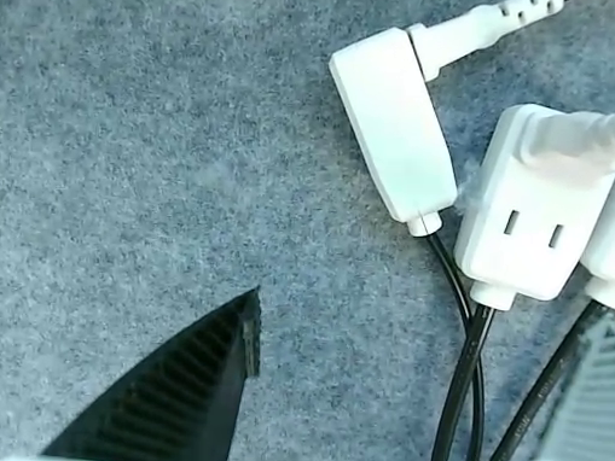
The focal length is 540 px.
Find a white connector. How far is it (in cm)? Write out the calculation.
Location: (487, 16)
Opposite edges: (417, 54), (563, 4)
Span in the image = √((563 - 417)² + (54 - 4)²) = 154 px
Physical span ≈ 4.3 cm
Depth = focal length · physical span / span in the image = 540 · 4.3 / 154 = 15.1 cm
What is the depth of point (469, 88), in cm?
17.3
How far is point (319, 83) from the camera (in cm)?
18.4
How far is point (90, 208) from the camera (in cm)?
21.0
